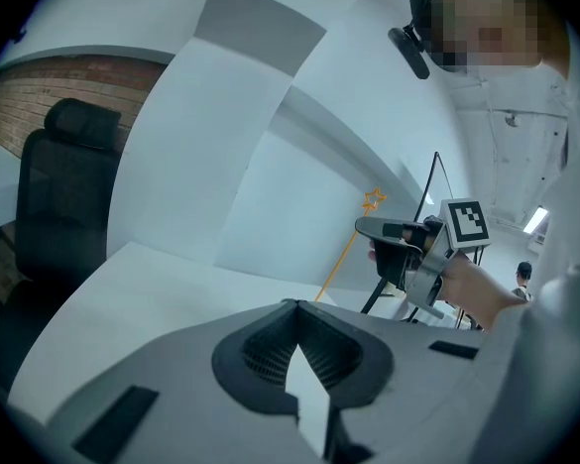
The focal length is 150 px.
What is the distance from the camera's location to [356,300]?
1171mm

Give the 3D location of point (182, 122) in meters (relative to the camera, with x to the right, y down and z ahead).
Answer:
(-0.313, -0.317, 0.322)

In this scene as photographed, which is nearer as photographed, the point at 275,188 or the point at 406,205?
the point at 275,188

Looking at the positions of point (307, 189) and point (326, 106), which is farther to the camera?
point (307, 189)

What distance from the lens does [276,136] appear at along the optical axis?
580mm

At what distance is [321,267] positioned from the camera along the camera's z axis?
0.898 meters

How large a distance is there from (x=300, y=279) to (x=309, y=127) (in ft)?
2.682

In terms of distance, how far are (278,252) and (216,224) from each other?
0.377 metres

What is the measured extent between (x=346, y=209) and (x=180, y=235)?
2.636 ft

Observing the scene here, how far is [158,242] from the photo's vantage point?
39.7cm

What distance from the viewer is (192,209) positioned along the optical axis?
16.20 inches

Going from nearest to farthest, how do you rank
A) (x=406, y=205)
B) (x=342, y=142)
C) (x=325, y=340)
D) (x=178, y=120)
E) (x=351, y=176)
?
(x=325, y=340), (x=178, y=120), (x=342, y=142), (x=351, y=176), (x=406, y=205)

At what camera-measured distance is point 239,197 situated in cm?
61.3

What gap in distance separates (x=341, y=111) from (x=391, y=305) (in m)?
2.095

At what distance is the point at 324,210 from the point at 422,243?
63.5 cm

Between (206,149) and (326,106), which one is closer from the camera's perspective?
(206,149)

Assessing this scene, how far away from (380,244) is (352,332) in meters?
0.199

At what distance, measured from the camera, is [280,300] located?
48.4cm

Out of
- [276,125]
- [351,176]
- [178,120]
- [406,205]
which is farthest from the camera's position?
[406,205]

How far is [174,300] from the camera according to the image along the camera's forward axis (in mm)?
283

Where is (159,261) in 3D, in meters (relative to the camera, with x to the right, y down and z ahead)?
(-0.391, 0.088, 0.363)

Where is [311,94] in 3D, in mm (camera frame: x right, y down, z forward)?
(78, -510, 434)

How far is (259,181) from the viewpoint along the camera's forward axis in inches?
24.46
